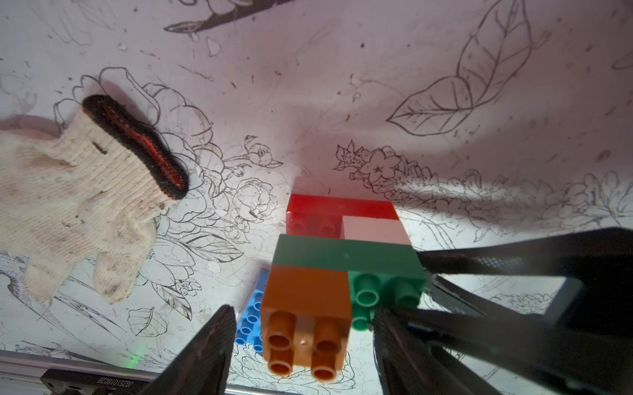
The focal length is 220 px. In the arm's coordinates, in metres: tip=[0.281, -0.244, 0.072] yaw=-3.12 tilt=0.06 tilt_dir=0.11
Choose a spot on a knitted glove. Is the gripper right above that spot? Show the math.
Knitted glove: at (79, 192)
Going straight down, the gripper lands at: (306, 319)
Offset right in the picture ~ -0.150 m
Offset up in the picture ~ 0.024 m
Picture right, in the arm's axes = (cos(yaw), sin(yaw)) = (cos(-3.12), sin(-3.12)) = (-1.000, -0.022)
Picture up, in the arm's axes = (-sin(yaw), cos(yaw)) = (0.022, -1.000)
Move = offset right * picture right + offset up * picture up = -0.150 * (-1.000, -0.022) + 0.024 * (0.022, -1.000) = (0.151, -0.021) m
New position = tip + move = (0.281, -0.244) + (0.151, -0.021) = (0.432, -0.265) m
Distance to move = sqrt(0.151**2 + (-0.021)**2) = 0.152 m
Lined up (within 0.02 m)? 0.152 >= 0.02, so no
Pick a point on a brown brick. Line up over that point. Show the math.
Brown brick: at (305, 297)
Going straight down, the gripper lands at: (306, 319)
Offset right in the picture ~ -0.001 m
Offset up in the picture ~ 0.021 m
Picture right, in the arm's axes = (cos(yaw), sin(yaw)) = (cos(-3.12), sin(-3.12)) = (-1.000, -0.022)
Picture up, in the arm's axes = (-sin(yaw), cos(yaw)) = (0.022, -1.000)
Move = offset right * picture right + offset up * picture up = -0.001 * (-1.000, -0.022) + 0.021 * (0.022, -1.000) = (0.001, -0.021) m
New position = tip + move = (0.281, -0.244) + (0.001, -0.021) = (0.282, -0.265) m
Distance to move = sqrt(0.001**2 + (-0.021)**2) = 0.021 m
Lined up before the move (within 0.02 m)? 0.021 >= 0.02, so no
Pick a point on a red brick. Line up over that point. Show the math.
Red brick: at (339, 208)
Going straight down, the gripper lands at: (306, 319)
Offset right in the picture ~ 0.016 m
Offset up in the picture ~ 0.022 m
Picture right, in the arm's axes = (cos(yaw), sin(yaw)) = (cos(-3.12), sin(-3.12)) = (-1.000, -0.022)
Picture up, in the arm's axes = (-sin(yaw), cos(yaw)) = (0.022, -1.000)
Move = offset right * picture right + offset up * picture up = 0.016 * (-1.000, -0.022) + 0.022 * (0.022, -1.000) = (-0.016, -0.022) m
New position = tip + move = (0.281, -0.244) + (-0.016, -0.022) = (0.265, -0.266) m
Distance to move = sqrt((-0.016)**2 + (-0.022)**2) = 0.027 m
Lined up before the move (within 0.02 m)? 0.027 >= 0.02, so no
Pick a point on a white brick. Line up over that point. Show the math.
White brick: at (373, 230)
Going straight down, the gripper lands at: (306, 319)
Offset right in the picture ~ 0.031 m
Offset up in the picture ~ 0.021 m
Picture right, in the arm's axes = (cos(yaw), sin(yaw)) = (cos(-3.12), sin(-3.12)) = (-1.000, -0.022)
Picture up, in the arm's axes = (-sin(yaw), cos(yaw)) = (0.022, -1.000)
Move = offset right * picture right + offset up * picture up = 0.031 * (-1.000, -0.022) + 0.021 * (0.022, -1.000) = (-0.031, -0.022) m
New position = tip + move = (0.281, -0.244) + (-0.031, -0.022) = (0.250, -0.266) m
Distance to move = sqrt((-0.031)**2 + (-0.022)**2) = 0.038 m
Lined up before the move (within 0.02 m)? 0.038 >= 0.02, so no
